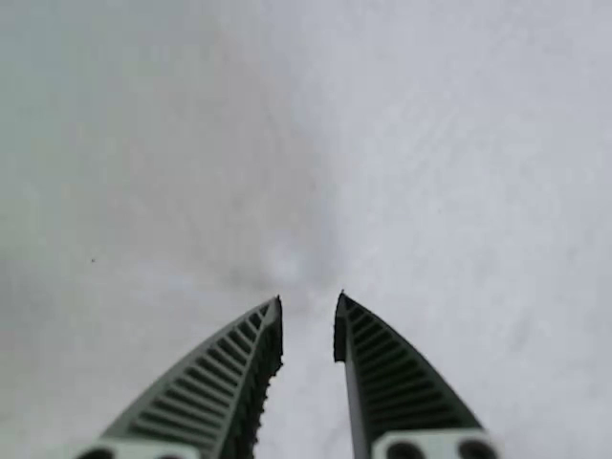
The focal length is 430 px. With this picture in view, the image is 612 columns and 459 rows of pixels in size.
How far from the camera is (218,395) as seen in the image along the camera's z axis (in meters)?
0.09

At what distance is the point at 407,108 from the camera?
137mm

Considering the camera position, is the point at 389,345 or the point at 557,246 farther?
the point at 557,246

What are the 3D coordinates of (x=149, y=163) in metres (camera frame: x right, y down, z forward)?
(-0.046, -0.020, 0.128)

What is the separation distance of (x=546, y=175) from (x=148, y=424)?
0.454 feet

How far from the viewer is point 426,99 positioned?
0.447 feet

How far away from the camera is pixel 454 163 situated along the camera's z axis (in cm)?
14.1

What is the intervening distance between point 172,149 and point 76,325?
6.2 centimetres

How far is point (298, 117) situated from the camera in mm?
134

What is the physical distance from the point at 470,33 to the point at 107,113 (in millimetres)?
112

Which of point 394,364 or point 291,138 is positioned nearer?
point 394,364

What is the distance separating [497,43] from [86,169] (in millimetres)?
132

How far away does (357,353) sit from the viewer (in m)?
0.10

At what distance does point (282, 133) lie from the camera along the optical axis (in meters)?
0.13

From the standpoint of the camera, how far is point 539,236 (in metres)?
0.15

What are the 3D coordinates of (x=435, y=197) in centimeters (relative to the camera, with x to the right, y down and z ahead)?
(4.3, -1.1, 14.3)

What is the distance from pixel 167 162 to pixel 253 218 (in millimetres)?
30

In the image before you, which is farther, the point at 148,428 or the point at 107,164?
the point at 107,164

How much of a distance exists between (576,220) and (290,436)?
12.4cm

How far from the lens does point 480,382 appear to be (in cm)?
15.5

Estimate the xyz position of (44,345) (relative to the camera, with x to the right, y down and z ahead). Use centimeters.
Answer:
(-8.1, 3.5, 13.4)
